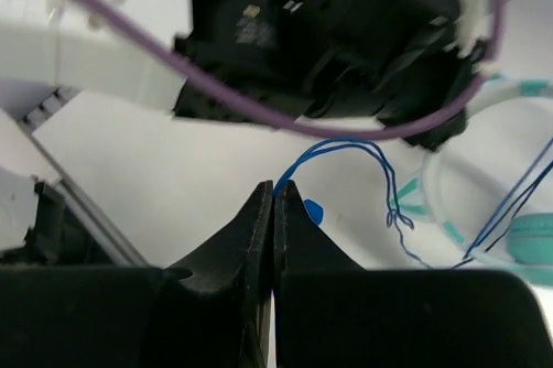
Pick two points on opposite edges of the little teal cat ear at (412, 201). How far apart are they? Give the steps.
True size ≈ 4.2 cm
Endpoints: (408, 179), (417, 221)
Apparent size = √((417 − 408)² + (221 − 179)²) = 43 px
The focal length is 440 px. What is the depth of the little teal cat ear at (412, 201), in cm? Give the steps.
Distance from the camera = focal length × true size ÷ apparent size = 440 × 4.2 ÷ 43 = 43.0 cm
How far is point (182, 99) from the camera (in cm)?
24.4
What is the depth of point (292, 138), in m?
0.57
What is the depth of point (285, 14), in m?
0.27
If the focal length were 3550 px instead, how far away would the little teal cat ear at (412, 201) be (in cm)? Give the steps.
Distance from the camera = focal length × true size ÷ apparent size = 3550 × 4.2 ÷ 43 = 346.7 cm
